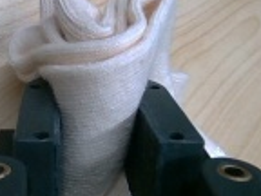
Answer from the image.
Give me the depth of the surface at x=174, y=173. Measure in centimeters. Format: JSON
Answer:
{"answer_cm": 7.7}
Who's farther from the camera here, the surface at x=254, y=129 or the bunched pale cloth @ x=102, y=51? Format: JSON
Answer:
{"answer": "surface at x=254, y=129"}
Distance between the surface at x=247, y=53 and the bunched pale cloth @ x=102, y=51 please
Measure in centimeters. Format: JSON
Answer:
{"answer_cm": 13.4}
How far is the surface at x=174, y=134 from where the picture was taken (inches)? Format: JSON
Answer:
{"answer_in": 3.1}
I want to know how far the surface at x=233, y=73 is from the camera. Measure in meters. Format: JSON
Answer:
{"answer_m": 0.191}
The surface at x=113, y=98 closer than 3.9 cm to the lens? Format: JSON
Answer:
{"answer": false}
